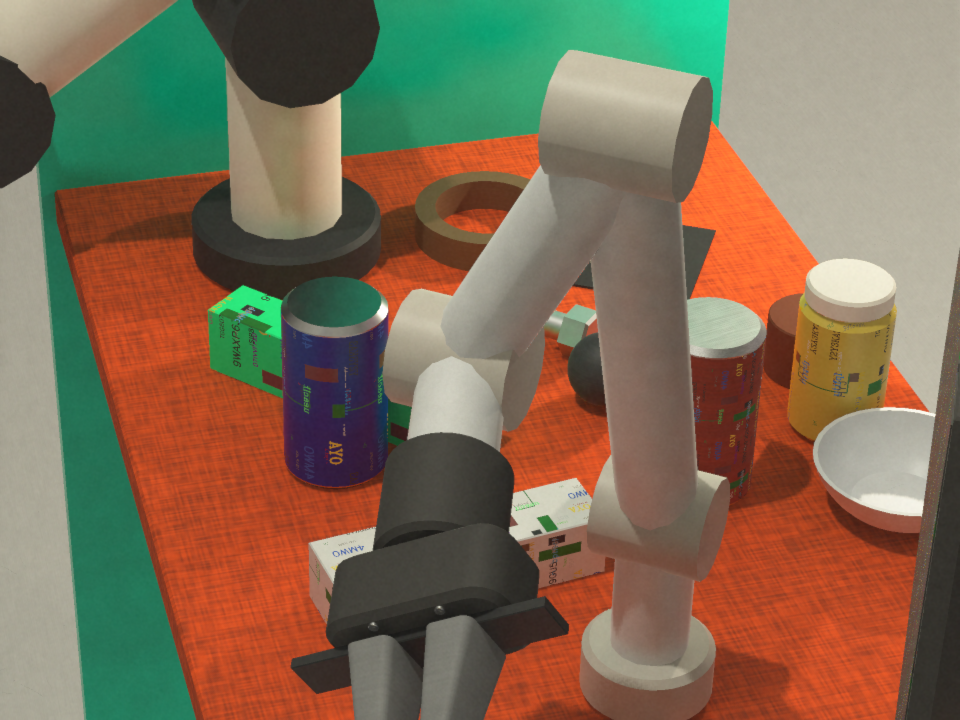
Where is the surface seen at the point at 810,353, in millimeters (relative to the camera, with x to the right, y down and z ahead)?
(211, -4, 1593)

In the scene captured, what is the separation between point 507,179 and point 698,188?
153mm

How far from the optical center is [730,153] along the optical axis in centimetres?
195.0

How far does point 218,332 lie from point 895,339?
1.667 meters

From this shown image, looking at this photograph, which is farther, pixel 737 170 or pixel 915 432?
pixel 737 170

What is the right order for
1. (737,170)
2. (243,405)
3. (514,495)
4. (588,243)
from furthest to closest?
(737,170) → (243,405) → (514,495) → (588,243)

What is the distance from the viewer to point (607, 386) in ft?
4.108

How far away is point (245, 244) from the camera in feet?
5.751

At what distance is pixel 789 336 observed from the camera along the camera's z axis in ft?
5.443

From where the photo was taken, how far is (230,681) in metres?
1.423

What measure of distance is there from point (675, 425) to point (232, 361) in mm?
484

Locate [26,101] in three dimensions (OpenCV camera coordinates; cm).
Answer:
(-30.9, -17.6, 170.2)

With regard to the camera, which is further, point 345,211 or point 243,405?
point 345,211

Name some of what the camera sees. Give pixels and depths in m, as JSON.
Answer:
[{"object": "jar", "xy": [841, 343], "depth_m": 1.576}, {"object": "can", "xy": [334, 382], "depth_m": 1.526}]

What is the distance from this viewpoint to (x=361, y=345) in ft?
4.976

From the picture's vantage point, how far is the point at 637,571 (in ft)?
4.449

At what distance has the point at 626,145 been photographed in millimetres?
1090

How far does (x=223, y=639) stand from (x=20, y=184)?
6.868ft
